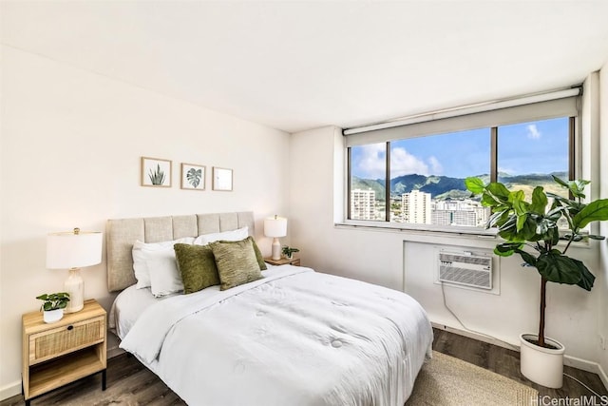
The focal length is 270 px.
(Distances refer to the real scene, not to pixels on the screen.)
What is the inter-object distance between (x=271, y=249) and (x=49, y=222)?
2.42m

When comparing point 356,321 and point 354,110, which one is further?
point 354,110

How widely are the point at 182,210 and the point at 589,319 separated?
3.91 meters

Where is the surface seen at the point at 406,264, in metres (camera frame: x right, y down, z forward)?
(1.23, 0.75, 3.22)

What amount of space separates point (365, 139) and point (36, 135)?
3.41 metres

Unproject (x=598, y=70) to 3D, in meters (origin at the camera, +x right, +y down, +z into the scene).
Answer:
(2.37, -1.06, 2.14)

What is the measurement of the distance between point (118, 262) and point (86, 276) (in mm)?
244

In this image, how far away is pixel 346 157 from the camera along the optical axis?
158 inches

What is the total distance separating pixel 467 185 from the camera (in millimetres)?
2428

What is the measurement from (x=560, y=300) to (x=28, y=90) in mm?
4670

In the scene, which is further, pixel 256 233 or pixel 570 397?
pixel 256 233

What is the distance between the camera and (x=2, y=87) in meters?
1.86

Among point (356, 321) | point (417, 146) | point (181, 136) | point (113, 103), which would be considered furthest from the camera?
point (417, 146)

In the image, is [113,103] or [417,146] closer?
[113,103]

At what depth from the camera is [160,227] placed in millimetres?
2611

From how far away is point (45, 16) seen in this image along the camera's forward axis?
1582mm

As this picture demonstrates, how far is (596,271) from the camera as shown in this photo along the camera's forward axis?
7.30 feet

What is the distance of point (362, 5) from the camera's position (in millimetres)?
1443

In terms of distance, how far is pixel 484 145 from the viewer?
9.73 ft

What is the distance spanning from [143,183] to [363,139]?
278 centimetres

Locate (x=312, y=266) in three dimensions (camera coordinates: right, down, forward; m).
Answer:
(0.12, 0.95, 3.96)

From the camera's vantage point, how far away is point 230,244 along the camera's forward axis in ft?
8.29

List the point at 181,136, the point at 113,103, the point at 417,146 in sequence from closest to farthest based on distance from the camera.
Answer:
the point at 113,103
the point at 181,136
the point at 417,146
